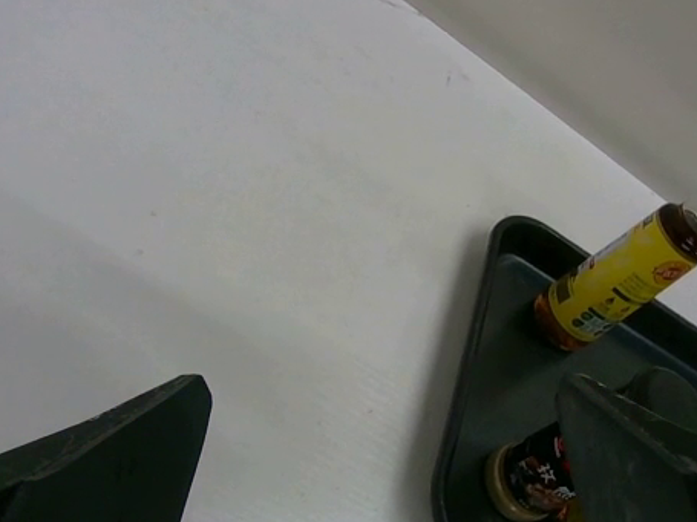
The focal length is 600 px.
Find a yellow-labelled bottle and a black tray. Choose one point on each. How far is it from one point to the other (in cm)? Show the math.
Yellow-labelled bottle: at (633, 268), depth ≈ 32.4 cm
Black tray: at (510, 374), depth ≈ 35.1 cm
Offset across the image ≈ 8.6 cm
Depth offset = 35.1 - 32.4 = 2.7 cm
Total distance = √(offset across the image² + depth offset²) = √(8.6² + 2.7²) = 9.0 cm
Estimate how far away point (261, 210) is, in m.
0.319
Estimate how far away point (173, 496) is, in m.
0.129
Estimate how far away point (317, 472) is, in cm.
26.2
